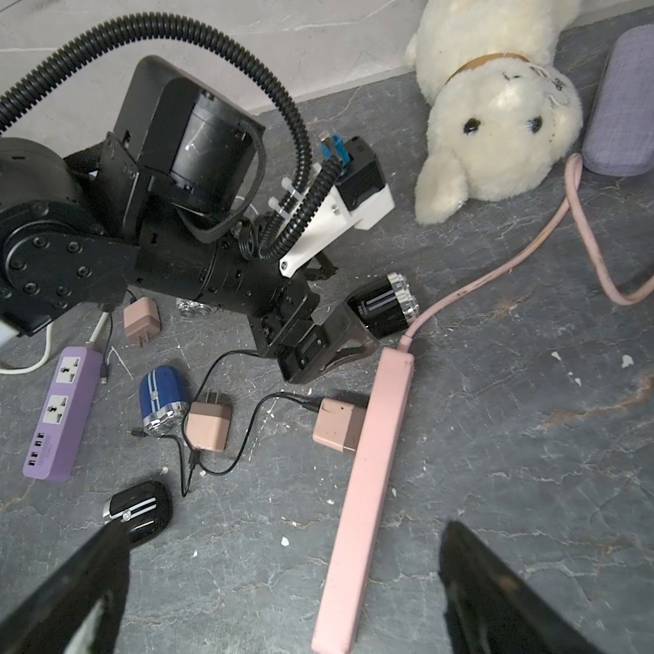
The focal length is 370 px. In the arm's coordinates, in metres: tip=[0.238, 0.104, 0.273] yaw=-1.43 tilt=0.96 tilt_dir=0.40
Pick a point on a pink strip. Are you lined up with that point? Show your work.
Pink strip: at (368, 484)
Where the gripper would land, going straight down: (396, 524)
Offset right in the picture ≈ -0.015 m
Offset up in the picture ≈ 0.027 m
Picture right, in the arm's axes = (cos(yaw), sin(yaw)) = (cos(-1.43), sin(-1.43)) = (0.140, -0.990)
Picture up, in the arm's axes = (-sin(yaw), cos(yaw)) = (0.990, 0.140)
Move = offset right * picture right + offset up * picture up = -0.015 * (0.140, -0.990) + 0.027 * (0.990, 0.140) = (0.025, 0.019) m
Target = tip + move = (0.238, 0.104) + (0.025, 0.019) = (0.263, 0.123) m
Distance to move = sqrt(0.025^2 + 0.019^2) = 0.031 m
Lined up (within 0.02 m)? 0.031 >= 0.02, so no
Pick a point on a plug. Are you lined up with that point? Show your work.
Plug: at (207, 425)
Where the gripper would land, going straight down: (396, 524)
Offset right in the picture ≈ -0.181 m
Offset up in the picture ≈ 0.085 m
Picture right, in the arm's axes = (cos(yaw), sin(yaw)) = (cos(-1.43), sin(-1.43)) = (0.140, -0.990)
Picture up, in the arm's axes = (-sin(yaw), cos(yaw)) = (0.990, 0.140)
Move = offset right * picture right + offset up * picture up = -0.181 * (0.140, -0.990) + 0.085 * (0.990, 0.140) = (0.059, 0.191) m
Target = tip + move = (0.238, 0.104) + (0.059, 0.191) = (0.297, 0.295) m
Distance to move = sqrt(0.059^2 + 0.191^2) = 0.200 m
Lined up (within 0.02 m)? 0.200 >= 0.02, so no
